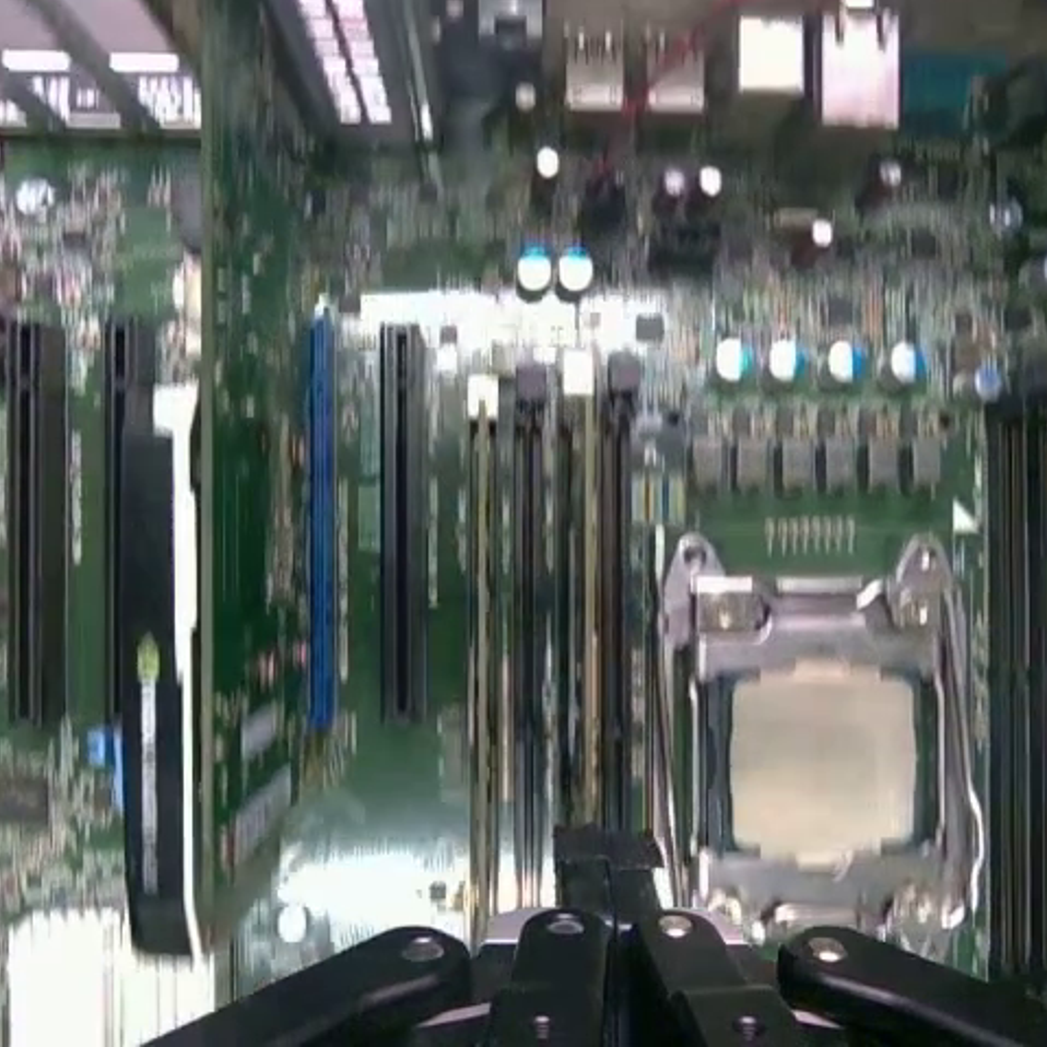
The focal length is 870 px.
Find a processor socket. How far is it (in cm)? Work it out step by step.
Location: (814, 753)
Edges: (683, 751), (972, 738)
Size in pixels = sqrt((972 - 683)**2 + (751 - 738)**2) = 289 px
Physical size ~ 6.9 cm
Distance = focal length * physical size / size in pixels = 870 * 6.9 / 289 = 20.8 cm
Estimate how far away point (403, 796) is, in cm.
19.9
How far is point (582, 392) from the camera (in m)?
0.186
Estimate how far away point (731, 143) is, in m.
0.202
